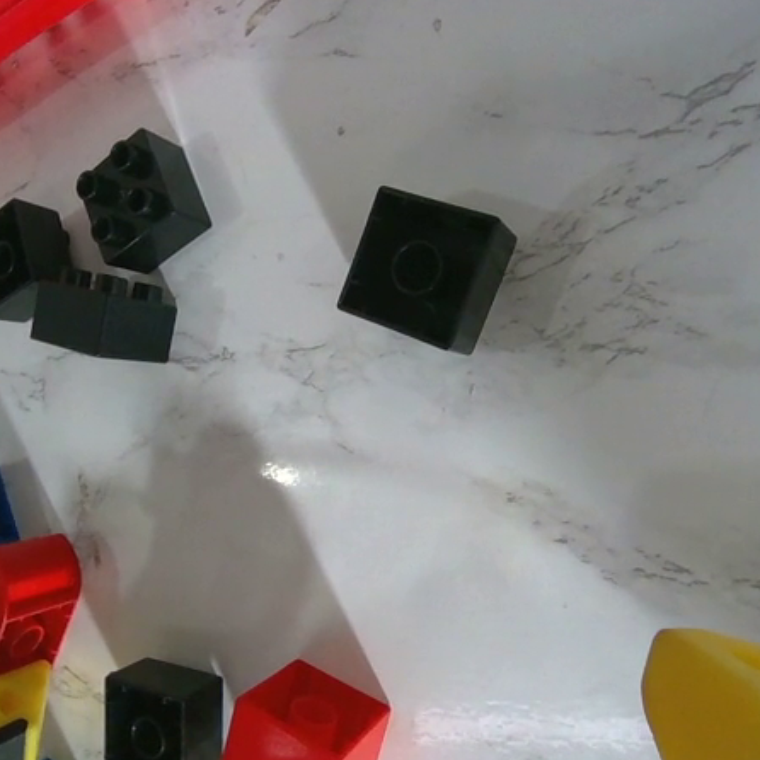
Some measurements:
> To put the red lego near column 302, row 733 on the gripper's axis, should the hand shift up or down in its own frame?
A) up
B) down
B
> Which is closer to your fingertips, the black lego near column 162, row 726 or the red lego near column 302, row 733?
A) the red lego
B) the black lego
A
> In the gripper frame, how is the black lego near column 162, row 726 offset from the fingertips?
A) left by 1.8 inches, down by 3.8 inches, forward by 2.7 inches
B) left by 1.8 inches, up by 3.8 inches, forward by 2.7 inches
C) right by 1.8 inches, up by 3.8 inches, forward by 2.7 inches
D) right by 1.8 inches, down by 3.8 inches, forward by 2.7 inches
A
